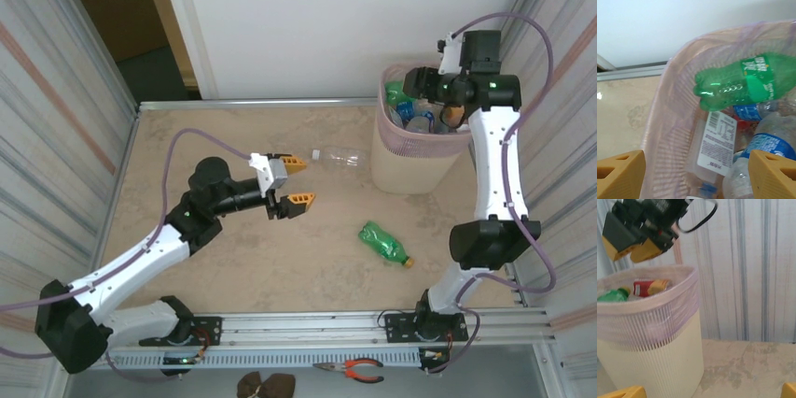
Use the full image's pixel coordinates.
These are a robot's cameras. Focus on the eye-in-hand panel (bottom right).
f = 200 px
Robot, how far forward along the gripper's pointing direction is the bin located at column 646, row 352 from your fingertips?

That'd be 235 millimeters.

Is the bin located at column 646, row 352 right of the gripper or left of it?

That's left.

